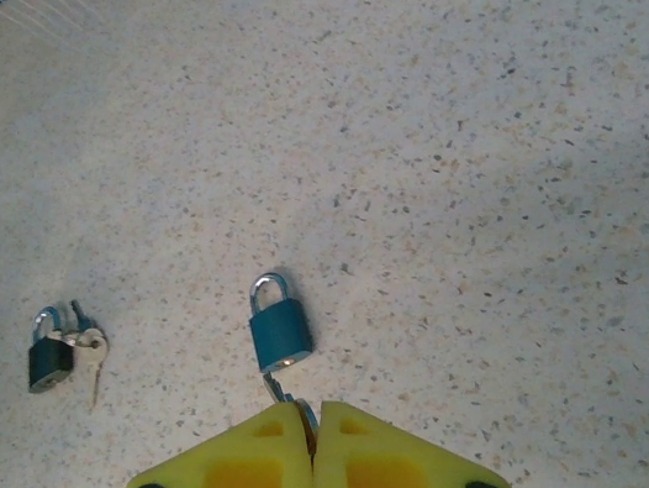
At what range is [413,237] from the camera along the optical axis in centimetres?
19.4

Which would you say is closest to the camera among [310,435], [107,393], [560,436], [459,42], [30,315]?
[310,435]

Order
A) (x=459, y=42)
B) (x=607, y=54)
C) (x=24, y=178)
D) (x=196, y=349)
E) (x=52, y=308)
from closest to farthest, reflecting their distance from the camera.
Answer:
(x=607, y=54), (x=459, y=42), (x=196, y=349), (x=52, y=308), (x=24, y=178)

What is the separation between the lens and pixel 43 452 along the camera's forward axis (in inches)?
10.76

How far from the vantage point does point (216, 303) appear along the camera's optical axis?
0.24 m

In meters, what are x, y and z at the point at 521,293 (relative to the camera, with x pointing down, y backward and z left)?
(0.017, -0.167, -0.067)

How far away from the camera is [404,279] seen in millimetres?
190

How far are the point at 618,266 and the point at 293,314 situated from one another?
0.12 metres

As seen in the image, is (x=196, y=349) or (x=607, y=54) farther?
(x=196, y=349)

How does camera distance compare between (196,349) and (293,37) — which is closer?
(196,349)

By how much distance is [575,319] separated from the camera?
15.6 cm

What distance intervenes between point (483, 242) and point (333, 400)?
8.4cm

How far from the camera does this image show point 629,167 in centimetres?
16.2

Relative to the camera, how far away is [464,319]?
0.571ft

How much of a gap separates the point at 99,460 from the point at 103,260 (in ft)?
0.39

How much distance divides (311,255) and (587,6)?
5.70 inches

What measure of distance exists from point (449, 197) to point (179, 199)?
0.16 m

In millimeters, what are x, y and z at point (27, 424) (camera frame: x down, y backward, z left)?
(112, -289, 185)

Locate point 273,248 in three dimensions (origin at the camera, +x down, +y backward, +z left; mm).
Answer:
(2, -230, 24)

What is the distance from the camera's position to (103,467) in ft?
0.80

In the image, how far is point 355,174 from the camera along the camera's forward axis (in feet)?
0.71

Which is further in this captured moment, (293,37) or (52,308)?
(52,308)

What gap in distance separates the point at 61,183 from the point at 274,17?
0.20 meters
